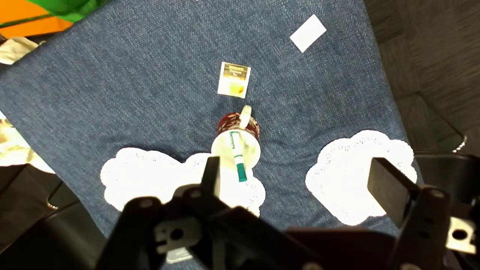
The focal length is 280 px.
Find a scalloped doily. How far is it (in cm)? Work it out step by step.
Pixel: (337, 175)
Edge pixels: (327, 209), (394, 139)
Size in the image = √((394 - 327)² + (209 - 139)²) = 97 px
True size ≈ 23.0 cm
Depth = focal length · true size / size in the image = 280 · 23.0 / 97 = 66.4 cm
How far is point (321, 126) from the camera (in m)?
0.595
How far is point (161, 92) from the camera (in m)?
0.566
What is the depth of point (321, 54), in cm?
52.9
